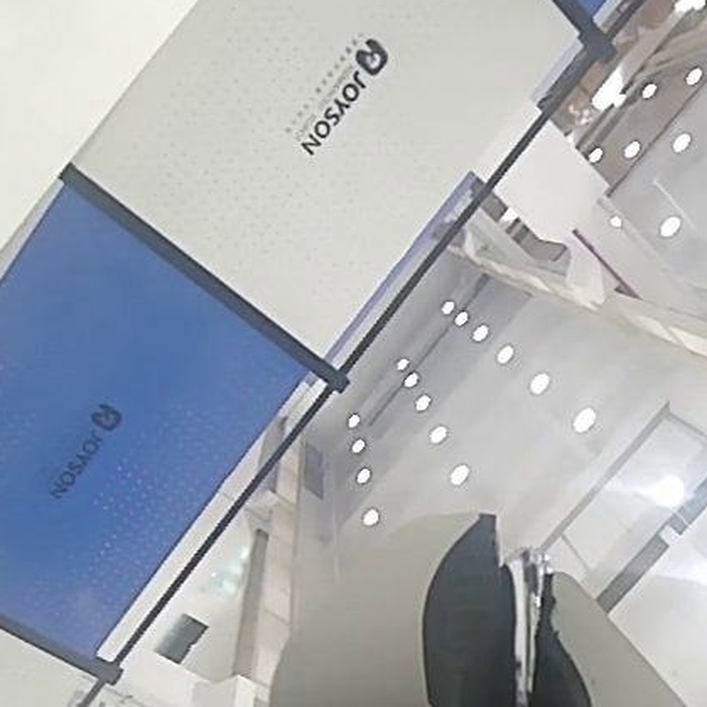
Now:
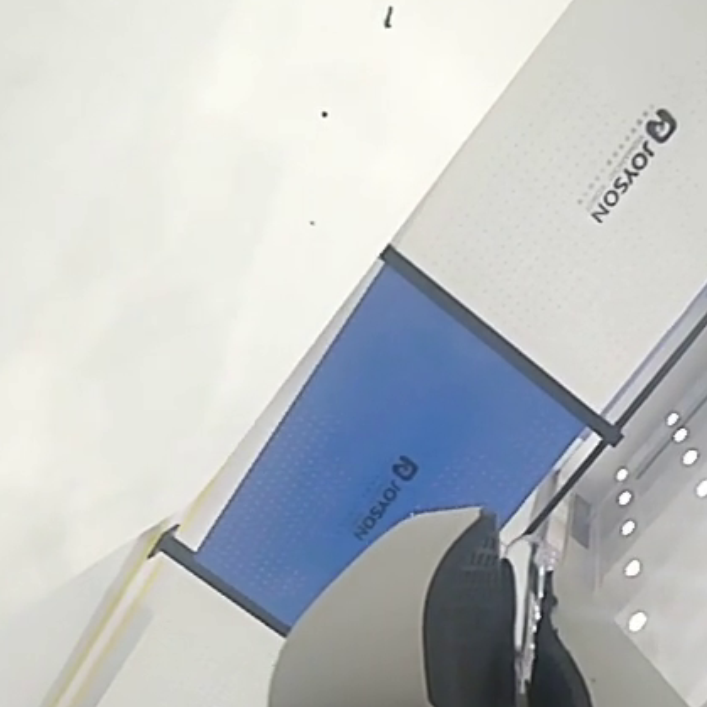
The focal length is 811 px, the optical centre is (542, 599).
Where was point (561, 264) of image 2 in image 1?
[274, 196]
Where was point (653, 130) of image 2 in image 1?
[364, 61]
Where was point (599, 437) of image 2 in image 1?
[325, 383]
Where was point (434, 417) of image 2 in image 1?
[140, 360]
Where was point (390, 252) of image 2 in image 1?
[71, 172]
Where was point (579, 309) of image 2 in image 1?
[297, 246]
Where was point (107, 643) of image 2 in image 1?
out of view
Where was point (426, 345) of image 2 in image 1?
[125, 278]
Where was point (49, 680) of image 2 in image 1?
out of view
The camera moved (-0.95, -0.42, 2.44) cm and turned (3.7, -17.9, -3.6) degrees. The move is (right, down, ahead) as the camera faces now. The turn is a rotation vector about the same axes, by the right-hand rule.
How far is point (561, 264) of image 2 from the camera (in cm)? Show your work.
Same point in image 1: (274, 196)
Lens distortion: too large to triangulate
Depth by eye ≈ 286.5 cm
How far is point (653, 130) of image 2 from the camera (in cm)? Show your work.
Same point in image 1: (364, 61)
Lens distortion: too large to triangulate
Depth by eye ≈ 265.5 cm
